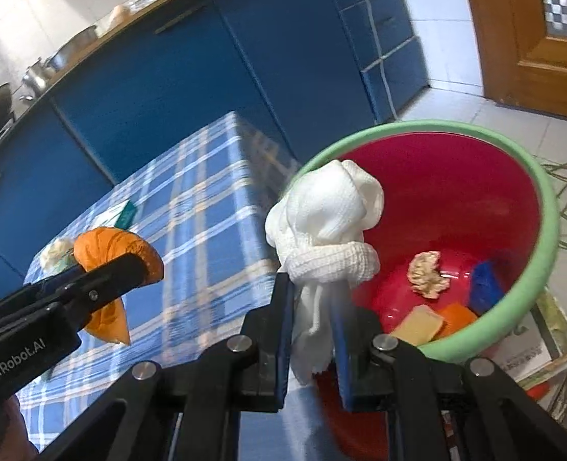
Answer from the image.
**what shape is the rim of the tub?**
round

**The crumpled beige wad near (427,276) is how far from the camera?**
39.6 cm, roughly.

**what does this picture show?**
a gripper is holding a bunched-up white cloth by a round tub, with a checked cloth and blue cabinets nearby.

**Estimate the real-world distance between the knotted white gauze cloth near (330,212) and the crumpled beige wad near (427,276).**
Straight line: 34.7 cm.

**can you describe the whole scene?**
it looks like a kitchen with blue cabinets, pale floor tiles and some metal pots up on the counter. a black gripper has a white cloth in front of a red tub with a green rim, which has a few small things in it. on the left there's a blue and white checked cloth with some crumpled items on it.

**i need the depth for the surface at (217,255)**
The camera is 25.0 cm from the surface at (217,255).

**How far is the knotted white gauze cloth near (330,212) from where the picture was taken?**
Estimated at 10.8 cm.

